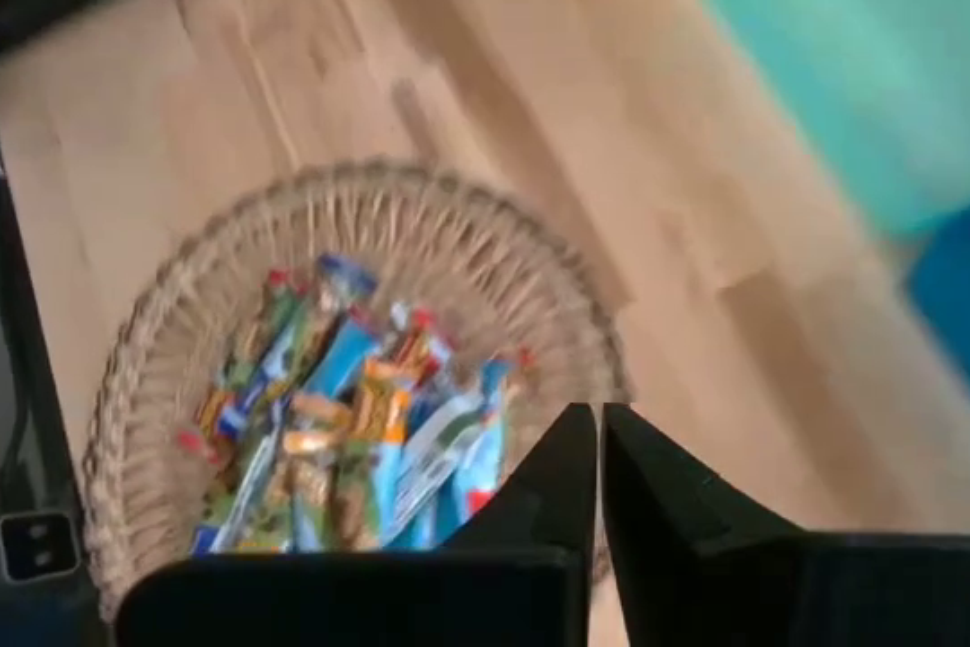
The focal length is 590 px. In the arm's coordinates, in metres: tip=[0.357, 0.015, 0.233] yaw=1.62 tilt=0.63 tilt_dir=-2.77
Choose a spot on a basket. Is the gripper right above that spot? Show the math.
Basket: pixel (153, 376)
Going straight down, the gripper lands at: (655, 451)
Gap right in the picture ≈ -0.345 m
Gap up in the picture ≈ 0.053 m
Picture right, in the arm's axes = (cos(yaw), sin(yaw)) = (cos(1.62), sin(1.62)) = (-0.049, 0.999)
Picture up, in the arm's axes = (-sin(yaw), cos(yaw)) = (-0.999, -0.049)
Move = gap right · picture right + gap up · picture up = -0.345 · (-0.049, 0.999) + 0.053 · (-0.999, -0.049) = (-0.036, -0.347) m
New position = tip + move = (0.357, 0.015) + (-0.036, -0.347) = (0.321, -0.332) m
Length of the move = √((-0.036)² + (-0.347)²) = 0.349 m
Lined up (within 0.02 m)? 0.349 ≥ 0.02, so no
